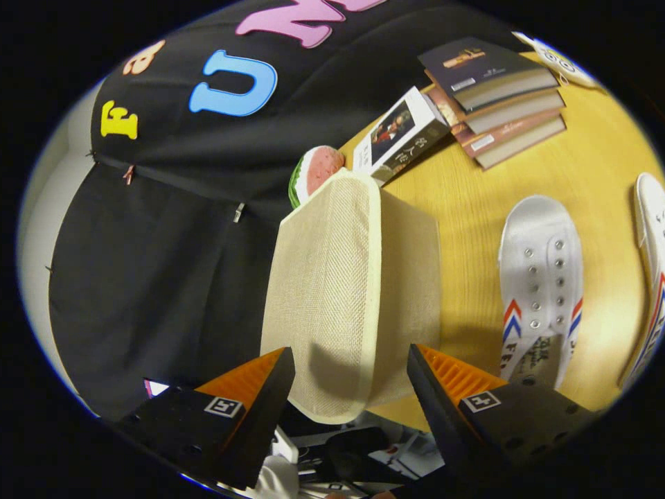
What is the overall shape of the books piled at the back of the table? Rectangular blocks
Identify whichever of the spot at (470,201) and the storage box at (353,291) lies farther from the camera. The spot at (470,201)
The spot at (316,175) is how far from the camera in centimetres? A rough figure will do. 58 cm
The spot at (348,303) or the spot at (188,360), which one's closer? The spot at (348,303)
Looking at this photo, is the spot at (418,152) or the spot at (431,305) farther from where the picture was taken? The spot at (418,152)
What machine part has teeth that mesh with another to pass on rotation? A gear
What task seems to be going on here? The gripper seems to be handling or reaching for the beige fabric box at the table's edge.
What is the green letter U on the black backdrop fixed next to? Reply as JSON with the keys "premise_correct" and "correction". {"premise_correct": false, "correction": "The letter U on the black backdrop is blue, not green; it is near a pink letter M."}
